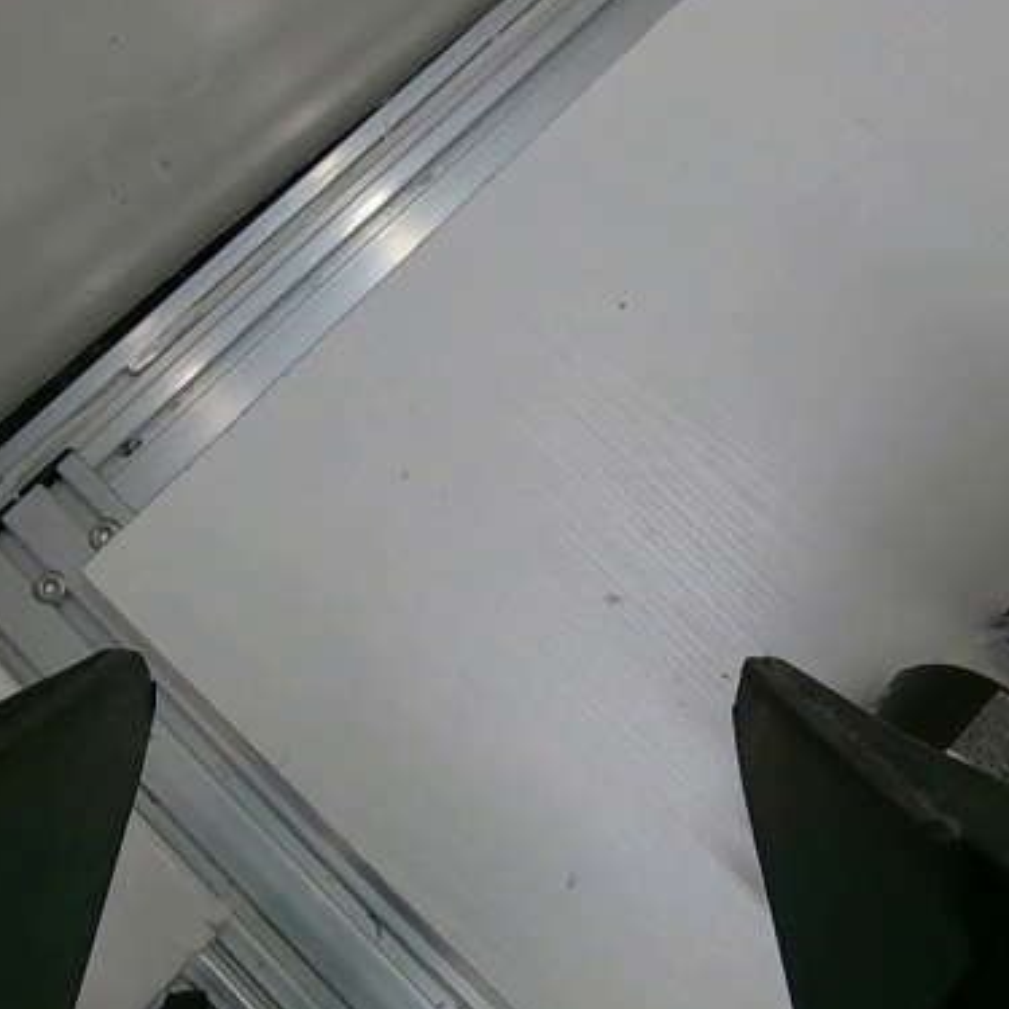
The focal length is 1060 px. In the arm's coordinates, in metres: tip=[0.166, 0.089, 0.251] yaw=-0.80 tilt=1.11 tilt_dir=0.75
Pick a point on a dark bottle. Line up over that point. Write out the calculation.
Dark bottle: at (999, 703)
Going straight down, the gripper lands at: (441, 752)
Gap right in the picture: about 0.178 m
Gap up in the picture: about 0.013 m
Picture right, in the arm's axes = (cos(yaw), sin(yaw)) = (cos(-0.80), sin(-0.80)) = (0.697, -0.717)
Picture up, in the arm's axes = (-sin(yaw), cos(yaw)) = (0.717, 0.697)
Move = gap right * picture right + gap up * picture up = 0.178 * (0.697, -0.717) + 0.013 * (0.717, 0.697) = (0.133, -0.119) m
New position = tip + move = (0.166, 0.089) + (0.133, -0.119) = (0.299, -0.030) m
Distance to move = sqrt(0.133^2 + (-0.119)^2) = 0.178 m
Lined up before the move (within 0.02 m)? 0.178 >= 0.02, so no
